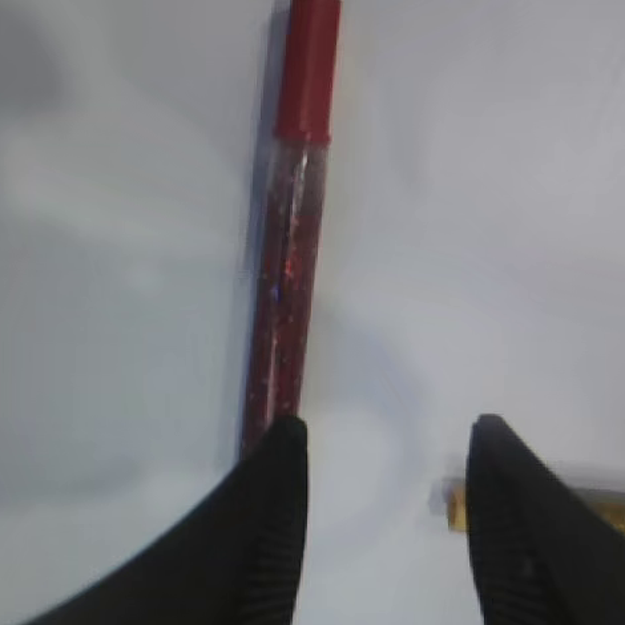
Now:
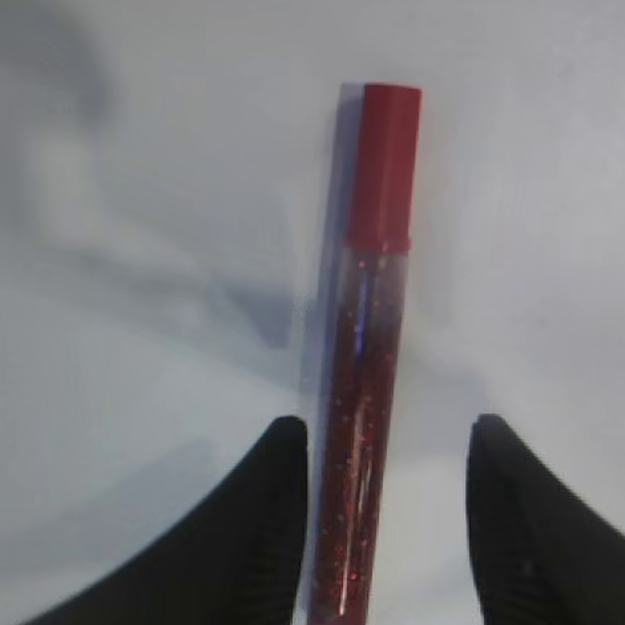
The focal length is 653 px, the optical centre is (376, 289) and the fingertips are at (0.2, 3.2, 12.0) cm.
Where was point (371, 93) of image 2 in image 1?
[298, 1]
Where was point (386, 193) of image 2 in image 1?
[309, 89]
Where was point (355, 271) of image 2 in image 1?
[282, 161]
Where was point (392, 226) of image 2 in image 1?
[315, 118]
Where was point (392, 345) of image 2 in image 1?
[314, 229]
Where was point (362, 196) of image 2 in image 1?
[289, 91]
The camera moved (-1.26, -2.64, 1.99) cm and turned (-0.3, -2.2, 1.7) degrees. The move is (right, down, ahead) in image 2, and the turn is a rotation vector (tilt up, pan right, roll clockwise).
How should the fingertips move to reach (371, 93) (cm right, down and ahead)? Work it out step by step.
Match in image 1: (298, 1)
Lens distortion: small
With the camera's turn undone = (298, 1) rotated by (0.3, 2.2, -1.7) degrees = (315, 0)
Disparity in y = 0 − 93 = -93 px
Pixels from centre = 0 − 289 = -289 px
Depth = (focal length × move down − pixels from centre × move ahead) ÷ disparity = (653 × (-2.64) − (-289) × 1.99) ÷ (-93) = (-1723.92 − (-575.11)) ÷ (-93) = -1148.81 ÷ (-93) = 12.4 cm
Right of the camera = (x − centre x) × depth ÷ focal length = (371 − 376) × 12.4 ÷ 653 = -0.1 cm
Down from the camera = (y − centre y) × depth ÷ focal length = (93 − 289) × 12.4 ÷ 653 = -3.7 cm
From the fingertips = (right, down, depth) − fingertips = (-0.1, -3.7, 12.4) − (0.2, 3.2, 12.0) = (-0.3, -6.9, 0.4) cm
Between the fingers? no
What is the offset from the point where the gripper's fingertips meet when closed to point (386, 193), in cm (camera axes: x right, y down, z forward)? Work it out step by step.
Match in image 1: (309, 89)
Lens distortion: small
With the camera's turn undone = (309, 89) rotated by (0.3, 2.2, -1.7) degrees = (328, 88)
Disparity in y = 88 − 193 = -105 px
Pixels from centre = 88 − 289 = -201 px
Depth = (focal length × move down − pixels from centre × move ahead) ÷ disparity = (653 × (-2.64) − (-201) × 1.99) ÷ (-105) = (-1723.92 − (-399.99)) ÷ (-105) = -1323.93 ÷ (-105) = 12.6 cm
Right of the camera = (x − centre x) × depth ÷ focal length = (386 − 376) × 12.6 ÷ 653 = 0.2 cm
Down from the camera = (y − centre y) × depth ÷ focal length = (193 − 289) × 12.6 ÷ 653 = -1.9 cm
From the fingertips = (right, down, depth) − fingertips = (0.2, -1.9, 12.6) − (0.2, 3.2, 12.0) = (0.0, -5.1, 0.6) cm
Between the fingers? no
